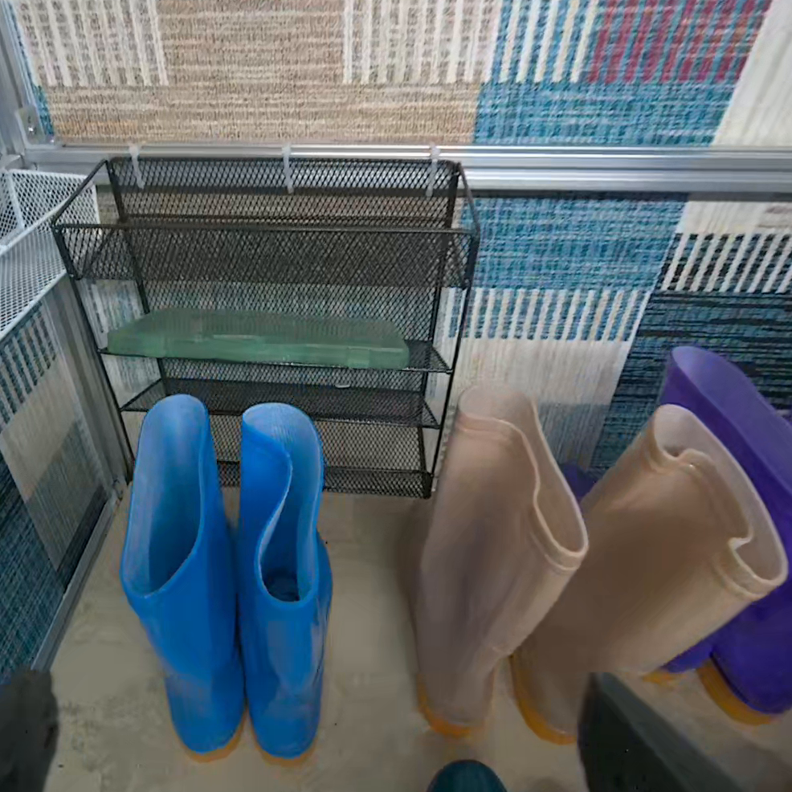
What distance separates the beige boot at (503, 551) from the camera?
[a] 4 in
[b] 8 in
[c] 26 in
[d] 14 in
d

Sideways adjustment for the beige boot at (503, 551)?
[a] right 5 in
[b] left 5 in
a

